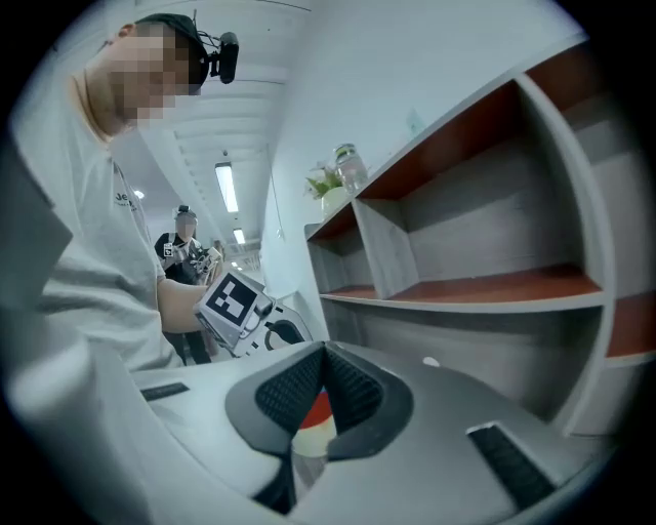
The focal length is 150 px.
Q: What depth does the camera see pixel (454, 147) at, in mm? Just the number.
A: 155
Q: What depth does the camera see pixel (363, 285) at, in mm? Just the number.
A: 493
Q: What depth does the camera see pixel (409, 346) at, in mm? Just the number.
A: 377
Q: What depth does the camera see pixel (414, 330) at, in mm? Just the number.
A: 358
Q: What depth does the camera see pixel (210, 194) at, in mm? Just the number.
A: 2130
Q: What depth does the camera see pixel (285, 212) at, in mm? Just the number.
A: 1315
